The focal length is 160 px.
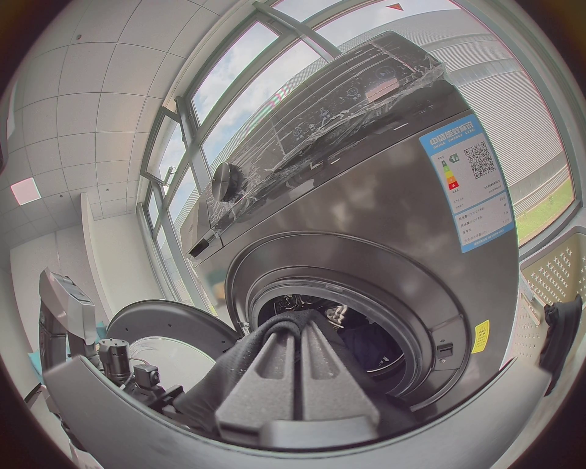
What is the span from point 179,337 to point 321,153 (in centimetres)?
44.1

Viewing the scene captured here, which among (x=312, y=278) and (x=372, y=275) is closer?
(x=372, y=275)

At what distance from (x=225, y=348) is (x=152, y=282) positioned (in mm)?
3701

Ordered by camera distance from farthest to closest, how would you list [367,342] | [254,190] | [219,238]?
[367,342], [219,238], [254,190]

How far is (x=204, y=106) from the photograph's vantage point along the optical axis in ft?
4.371

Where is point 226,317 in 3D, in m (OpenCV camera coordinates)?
(-0.172, 0.214, 0.362)

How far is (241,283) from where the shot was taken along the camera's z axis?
28.9 cm

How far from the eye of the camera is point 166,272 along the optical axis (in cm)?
271.7

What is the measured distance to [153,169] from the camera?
6.785ft

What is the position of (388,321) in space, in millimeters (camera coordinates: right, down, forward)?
(112, 104, 155)

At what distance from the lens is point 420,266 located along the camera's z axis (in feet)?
0.414

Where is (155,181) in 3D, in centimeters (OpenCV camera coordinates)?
(-243.5, -92.3, 217.0)

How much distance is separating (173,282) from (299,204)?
3623 mm

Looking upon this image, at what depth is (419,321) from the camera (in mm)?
140

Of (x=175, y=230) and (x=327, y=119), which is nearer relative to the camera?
(x=327, y=119)

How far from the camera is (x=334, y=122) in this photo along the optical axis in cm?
12.5

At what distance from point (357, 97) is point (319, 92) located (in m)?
0.045

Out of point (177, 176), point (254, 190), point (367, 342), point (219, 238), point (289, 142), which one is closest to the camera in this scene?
point (289, 142)

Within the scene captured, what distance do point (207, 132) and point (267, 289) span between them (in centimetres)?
179.6

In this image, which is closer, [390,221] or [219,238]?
[390,221]

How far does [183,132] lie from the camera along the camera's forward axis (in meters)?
1.366

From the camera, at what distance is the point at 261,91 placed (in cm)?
100.8

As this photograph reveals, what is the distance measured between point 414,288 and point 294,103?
243 millimetres
